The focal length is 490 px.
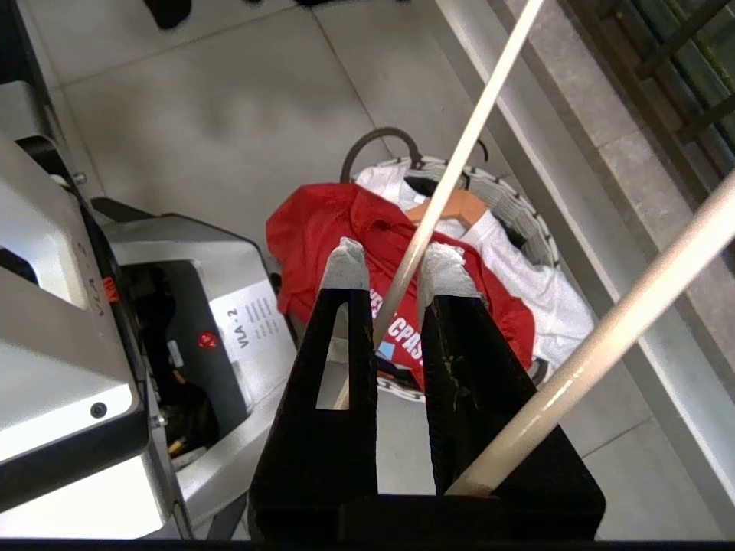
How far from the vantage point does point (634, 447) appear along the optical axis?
1.006 m

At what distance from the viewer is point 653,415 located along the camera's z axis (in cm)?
102.2

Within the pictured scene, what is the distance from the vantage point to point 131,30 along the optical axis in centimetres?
111.6

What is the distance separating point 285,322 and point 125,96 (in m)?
0.699

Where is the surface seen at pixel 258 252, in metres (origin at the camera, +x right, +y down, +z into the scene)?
(-0.169, -0.035, 0.774)

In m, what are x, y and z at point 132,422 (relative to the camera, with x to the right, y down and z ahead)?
(-0.164, 0.103, 0.343)

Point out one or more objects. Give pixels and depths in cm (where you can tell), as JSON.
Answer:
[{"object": "wire", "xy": [480, 115]}, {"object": "garment", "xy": [319, 230], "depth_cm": 67.7}]

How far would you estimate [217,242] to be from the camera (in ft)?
2.527

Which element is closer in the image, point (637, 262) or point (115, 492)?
point (115, 492)

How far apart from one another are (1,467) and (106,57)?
41.27 inches

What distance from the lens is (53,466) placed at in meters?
0.319

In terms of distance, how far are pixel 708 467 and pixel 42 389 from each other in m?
1.099

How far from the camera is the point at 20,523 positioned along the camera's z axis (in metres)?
0.302

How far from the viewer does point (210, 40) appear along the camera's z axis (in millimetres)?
1124

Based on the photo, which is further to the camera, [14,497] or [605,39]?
[605,39]

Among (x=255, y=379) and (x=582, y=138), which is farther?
(x=582, y=138)

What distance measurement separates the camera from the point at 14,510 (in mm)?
303

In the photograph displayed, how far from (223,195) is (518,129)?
63.9 centimetres
